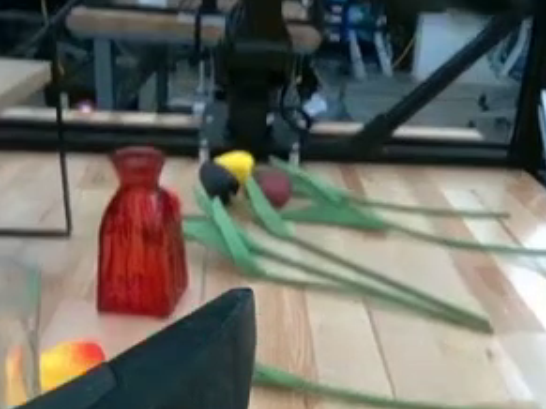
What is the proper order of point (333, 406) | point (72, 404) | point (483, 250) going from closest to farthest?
point (72, 404) < point (333, 406) < point (483, 250)

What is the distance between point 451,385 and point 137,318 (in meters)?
0.22

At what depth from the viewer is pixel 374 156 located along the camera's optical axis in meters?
0.77

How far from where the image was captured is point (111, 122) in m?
0.83

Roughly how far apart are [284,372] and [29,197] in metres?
0.36

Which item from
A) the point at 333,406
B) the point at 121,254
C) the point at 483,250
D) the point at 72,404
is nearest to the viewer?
the point at 72,404

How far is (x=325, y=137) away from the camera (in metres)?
0.80

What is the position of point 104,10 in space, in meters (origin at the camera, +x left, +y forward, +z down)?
(0.528, 2.026, -0.619)

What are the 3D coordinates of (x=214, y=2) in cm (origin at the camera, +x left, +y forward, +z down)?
(18.8, 210.1, -68.2)

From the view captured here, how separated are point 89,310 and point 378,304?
212mm

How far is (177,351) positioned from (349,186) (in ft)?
2.06

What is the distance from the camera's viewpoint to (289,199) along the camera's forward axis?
643mm

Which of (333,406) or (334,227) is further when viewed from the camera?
(334,227)

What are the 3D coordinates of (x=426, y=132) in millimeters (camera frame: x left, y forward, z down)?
(-222, 851, -104)

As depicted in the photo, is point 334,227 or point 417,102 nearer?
point 334,227

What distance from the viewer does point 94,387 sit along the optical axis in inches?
2.83

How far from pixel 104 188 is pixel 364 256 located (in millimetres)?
293

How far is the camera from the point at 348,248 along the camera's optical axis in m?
0.56

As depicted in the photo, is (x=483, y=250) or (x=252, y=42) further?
(x=252, y=42)

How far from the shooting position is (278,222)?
58.4 cm

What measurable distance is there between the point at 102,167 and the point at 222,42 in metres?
0.20

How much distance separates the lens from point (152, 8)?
2.13m

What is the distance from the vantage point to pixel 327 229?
59.3 centimetres
